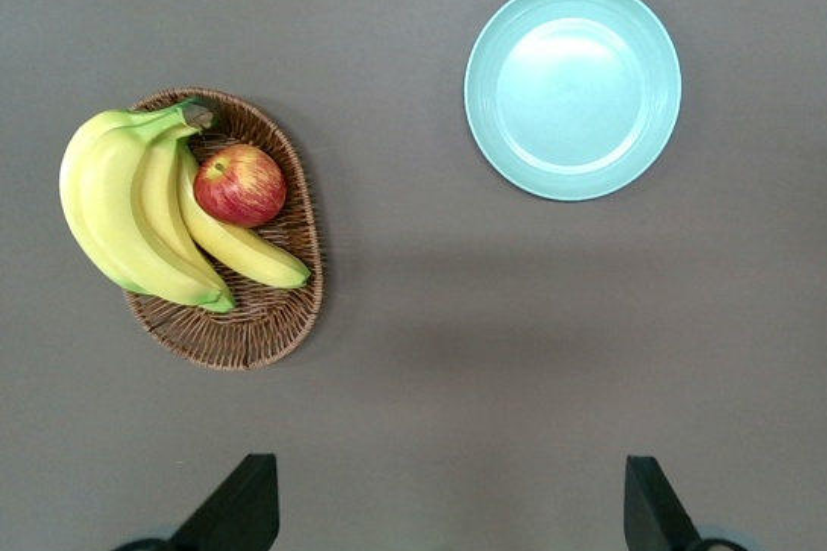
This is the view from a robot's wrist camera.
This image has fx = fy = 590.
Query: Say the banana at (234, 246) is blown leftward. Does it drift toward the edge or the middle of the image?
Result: the edge
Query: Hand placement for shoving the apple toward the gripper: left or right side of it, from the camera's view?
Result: left
